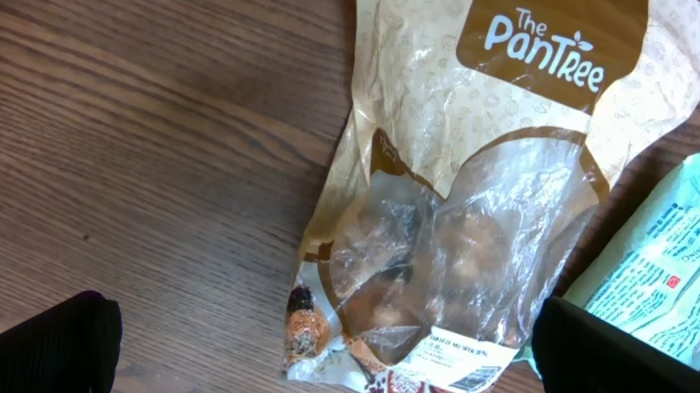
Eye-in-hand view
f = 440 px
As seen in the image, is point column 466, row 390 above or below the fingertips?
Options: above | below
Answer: below
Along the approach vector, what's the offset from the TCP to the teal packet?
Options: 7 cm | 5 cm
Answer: 7 cm
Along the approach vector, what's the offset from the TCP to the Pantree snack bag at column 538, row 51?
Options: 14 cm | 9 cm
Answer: 9 cm
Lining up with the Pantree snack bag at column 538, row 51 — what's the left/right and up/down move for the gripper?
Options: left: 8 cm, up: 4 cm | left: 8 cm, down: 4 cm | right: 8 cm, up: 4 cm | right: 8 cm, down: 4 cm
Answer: right: 8 cm, up: 4 cm
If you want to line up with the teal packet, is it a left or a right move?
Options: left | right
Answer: right
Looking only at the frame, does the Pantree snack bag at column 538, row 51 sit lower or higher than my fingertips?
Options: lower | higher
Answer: higher
